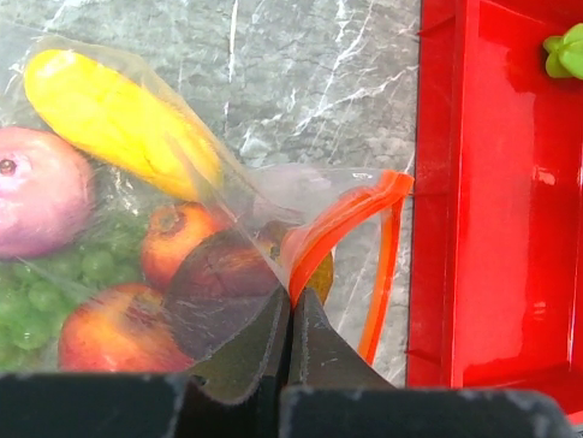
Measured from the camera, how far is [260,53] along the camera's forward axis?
368mm

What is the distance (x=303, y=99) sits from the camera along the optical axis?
385 millimetres

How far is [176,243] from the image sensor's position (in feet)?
0.89

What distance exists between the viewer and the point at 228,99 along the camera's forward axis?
1.174ft

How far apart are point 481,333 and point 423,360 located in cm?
11.6

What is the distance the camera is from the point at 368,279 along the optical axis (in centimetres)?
41.5

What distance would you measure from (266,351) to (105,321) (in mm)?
210

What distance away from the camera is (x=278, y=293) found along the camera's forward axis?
13.3 cm

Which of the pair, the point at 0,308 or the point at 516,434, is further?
the point at 0,308

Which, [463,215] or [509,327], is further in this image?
[509,327]

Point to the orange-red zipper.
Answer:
(347, 218)

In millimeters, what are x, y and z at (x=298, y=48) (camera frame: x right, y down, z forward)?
(6, -136, 382)

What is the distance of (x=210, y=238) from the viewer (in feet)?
0.88

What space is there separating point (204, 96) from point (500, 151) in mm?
310

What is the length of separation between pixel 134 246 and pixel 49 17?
0.15m

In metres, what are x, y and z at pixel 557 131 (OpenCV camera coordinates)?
(0.302, -0.099, 0.521)

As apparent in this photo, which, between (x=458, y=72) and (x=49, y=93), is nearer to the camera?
(x=49, y=93)

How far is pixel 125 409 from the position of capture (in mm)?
32
